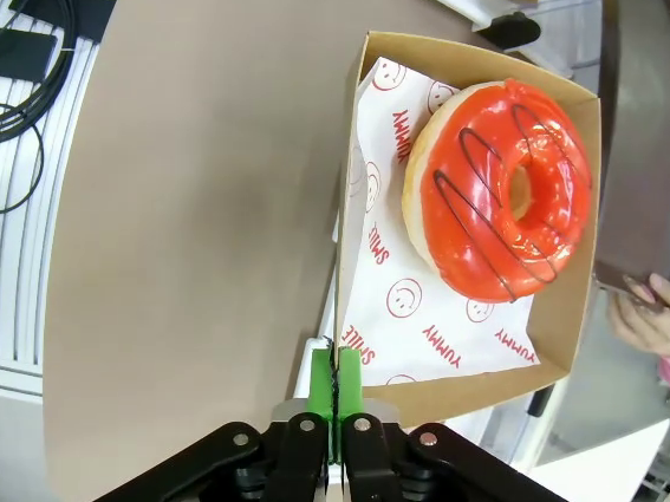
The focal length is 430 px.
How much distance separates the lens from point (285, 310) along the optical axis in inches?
16.72

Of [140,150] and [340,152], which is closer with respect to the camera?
[140,150]

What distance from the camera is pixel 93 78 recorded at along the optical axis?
30.7cm

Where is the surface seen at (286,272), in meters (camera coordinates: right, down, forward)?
(-0.048, 0.021, 0.418)

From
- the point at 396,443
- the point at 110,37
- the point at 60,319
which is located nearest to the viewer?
the point at 396,443

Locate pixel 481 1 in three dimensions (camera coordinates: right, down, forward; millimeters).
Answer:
(180, -306, 442)

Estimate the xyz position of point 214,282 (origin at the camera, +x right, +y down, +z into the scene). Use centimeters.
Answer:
(-11.3, 3.0, 38.9)

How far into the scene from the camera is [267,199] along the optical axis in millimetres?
395

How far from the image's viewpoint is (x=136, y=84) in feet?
1.063

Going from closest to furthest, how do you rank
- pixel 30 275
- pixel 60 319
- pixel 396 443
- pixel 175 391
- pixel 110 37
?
pixel 396 443 → pixel 110 37 → pixel 60 319 → pixel 175 391 → pixel 30 275

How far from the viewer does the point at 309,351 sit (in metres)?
0.420

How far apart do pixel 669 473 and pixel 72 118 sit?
228.79 inches

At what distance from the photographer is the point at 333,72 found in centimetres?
39.7

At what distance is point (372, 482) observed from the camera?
78 millimetres

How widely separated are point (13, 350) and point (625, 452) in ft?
5.066

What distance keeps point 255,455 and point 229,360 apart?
1.098 ft

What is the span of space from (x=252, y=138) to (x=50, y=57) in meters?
0.282

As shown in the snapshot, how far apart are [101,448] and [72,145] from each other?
303mm

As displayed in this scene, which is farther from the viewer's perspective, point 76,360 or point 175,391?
point 175,391

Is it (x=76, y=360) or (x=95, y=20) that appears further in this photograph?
(x=95, y=20)

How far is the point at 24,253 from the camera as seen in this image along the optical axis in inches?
16.72

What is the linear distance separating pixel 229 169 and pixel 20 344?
14.59 inches

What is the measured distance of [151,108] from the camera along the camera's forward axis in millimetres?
334
